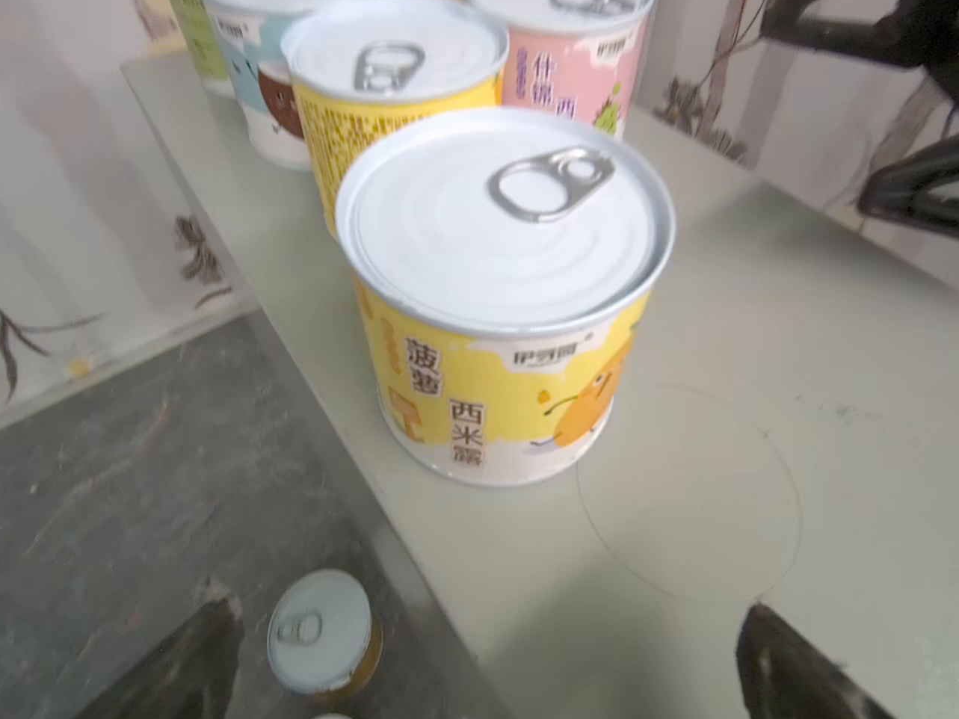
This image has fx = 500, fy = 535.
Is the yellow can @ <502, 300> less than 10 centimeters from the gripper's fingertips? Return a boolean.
True
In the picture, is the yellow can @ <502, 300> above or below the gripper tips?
Above
